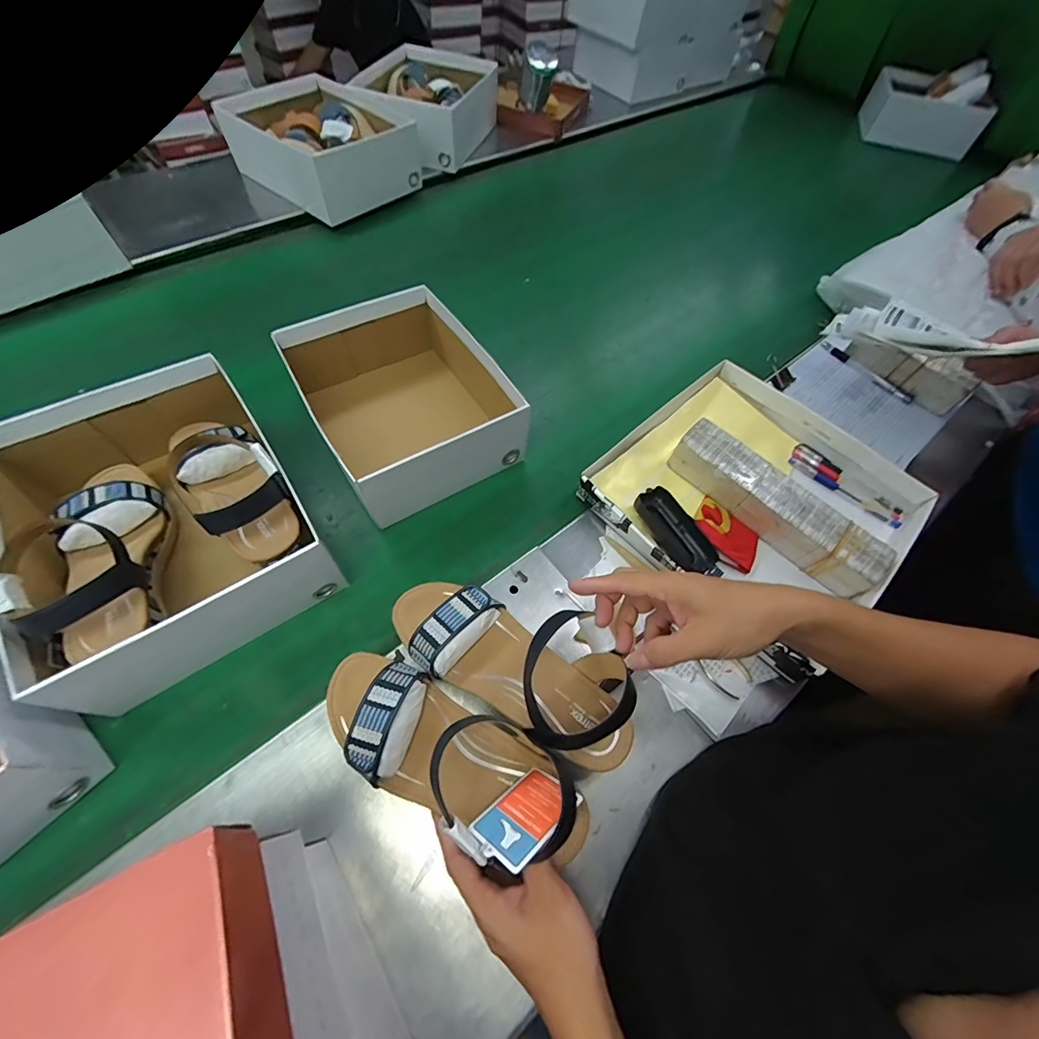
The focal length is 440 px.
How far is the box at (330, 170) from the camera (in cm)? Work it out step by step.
Edge pixels: (229, 151), (420, 151)
Physical size: about 37.5 cm
Apparent size = 420 - 229 = 191 px
Depth = focal length * physical size / apparent size = 440 * 37.5 / 191 = 86.4 cm
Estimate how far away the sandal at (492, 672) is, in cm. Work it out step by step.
Edge pixels: (402, 594), (633, 742)
Physical size: about 24.1 cm
Apparent size = sqrt((633 - 402)^2 + (742 - 594)^2) = 274 px
Depth = focal length * physical size / apparent size = 440 * 24.1 / 274 = 38.7 cm
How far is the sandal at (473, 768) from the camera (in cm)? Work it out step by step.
Edge pixels: (334, 670), (554, 838)
Physical size: about 21.7 cm
Apparent size = sqrt((554 - 334)^2 + (838 - 670)^2) = 277 px
Depth = focal length * physical size / apparent size = 440 * 21.7 / 277 = 34.5 cm
